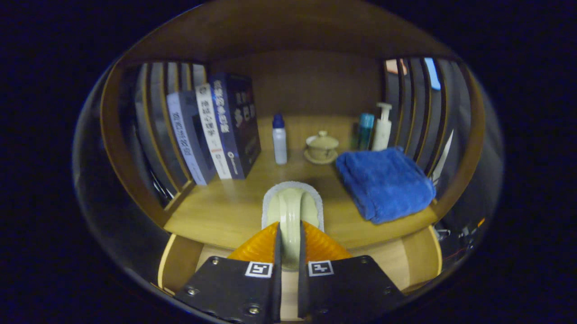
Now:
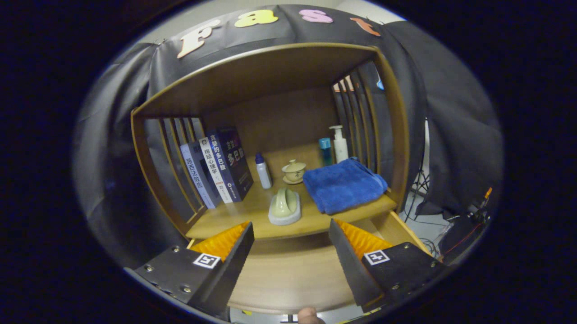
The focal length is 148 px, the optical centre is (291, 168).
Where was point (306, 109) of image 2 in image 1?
[350, 74]
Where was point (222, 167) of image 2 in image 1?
[224, 128]
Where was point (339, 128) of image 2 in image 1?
[388, 107]
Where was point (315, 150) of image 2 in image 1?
[347, 125]
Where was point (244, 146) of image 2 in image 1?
[257, 104]
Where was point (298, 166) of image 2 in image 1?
[329, 142]
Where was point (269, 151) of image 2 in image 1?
[289, 115]
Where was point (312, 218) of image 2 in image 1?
[352, 225]
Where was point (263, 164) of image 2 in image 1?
[282, 131]
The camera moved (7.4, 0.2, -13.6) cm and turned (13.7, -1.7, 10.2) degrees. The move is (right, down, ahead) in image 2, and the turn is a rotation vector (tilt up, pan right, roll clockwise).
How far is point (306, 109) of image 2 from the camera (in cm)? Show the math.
In image 1: (350, 74)
Lens distortion: too large to triangulate
Estimated depth ≈ 52.0 cm
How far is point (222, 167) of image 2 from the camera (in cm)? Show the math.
In image 1: (224, 128)
Lens distortion: too large to triangulate
Estimated depth ≈ 40.5 cm
